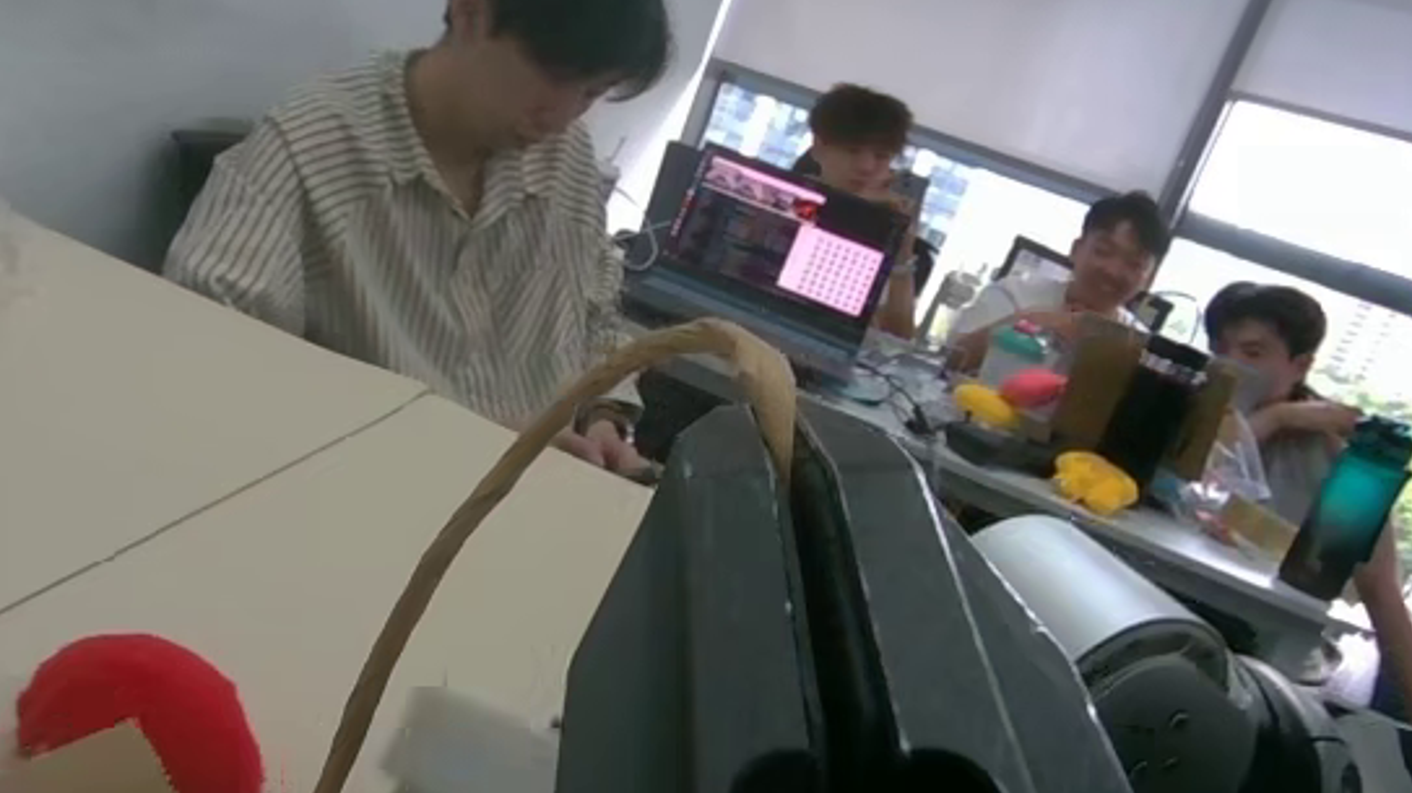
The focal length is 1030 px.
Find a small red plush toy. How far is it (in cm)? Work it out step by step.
Position in the image: (102, 679)
Opposite edges: (35, 673), (261, 764)
Span in pixels = √((261 − 35)² + (764 − 673)²) = 244 px
Actual span ≈ 7.3 cm
Depth = focal length × actual span / span in pixels = 1030 × 7.3 / 244 = 30.8 cm
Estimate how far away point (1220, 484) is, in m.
1.207
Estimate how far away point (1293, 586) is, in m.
1.057
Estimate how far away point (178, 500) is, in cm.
49.7
